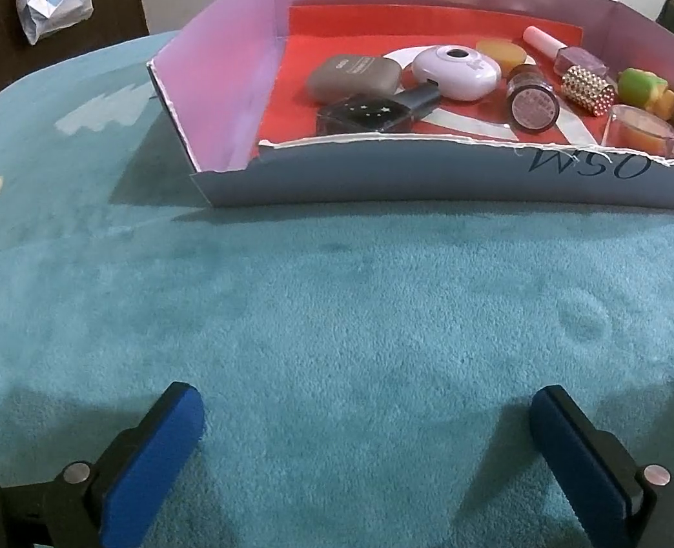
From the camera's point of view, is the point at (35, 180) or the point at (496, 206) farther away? the point at (35, 180)
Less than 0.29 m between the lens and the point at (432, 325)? yes
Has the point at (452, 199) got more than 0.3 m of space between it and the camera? no
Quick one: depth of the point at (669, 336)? about 0.113 m
